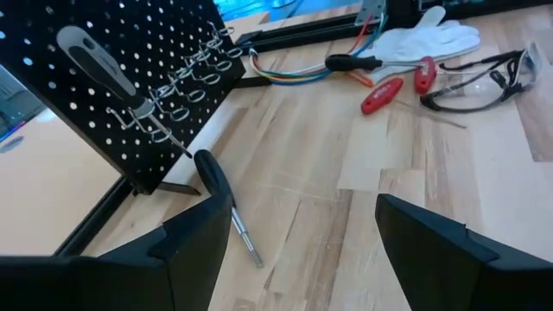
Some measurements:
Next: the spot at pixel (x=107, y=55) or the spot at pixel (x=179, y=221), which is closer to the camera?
The spot at pixel (x=179, y=221).

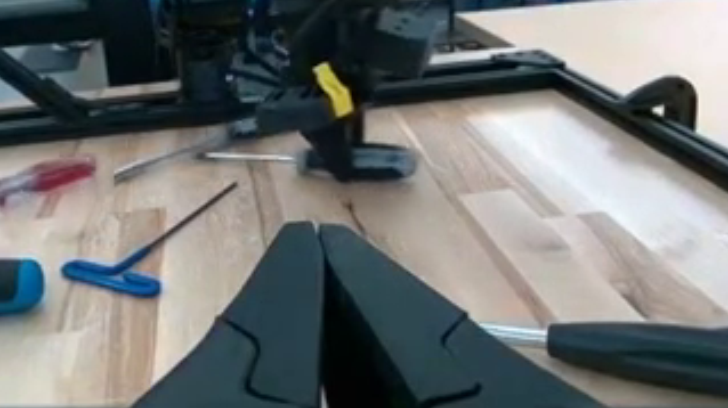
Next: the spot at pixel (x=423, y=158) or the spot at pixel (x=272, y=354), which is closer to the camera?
The spot at pixel (x=272, y=354).

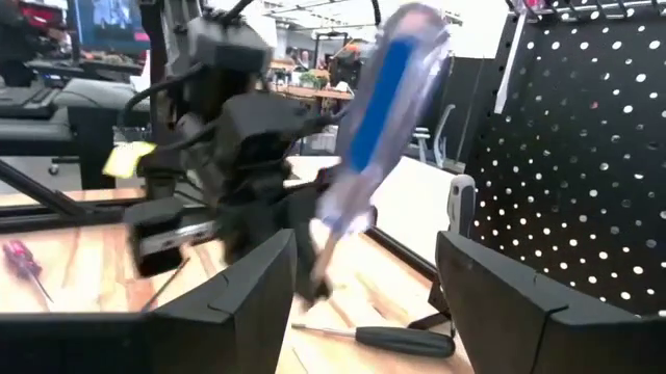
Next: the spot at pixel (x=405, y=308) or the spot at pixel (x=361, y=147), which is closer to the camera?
The spot at pixel (x=361, y=147).

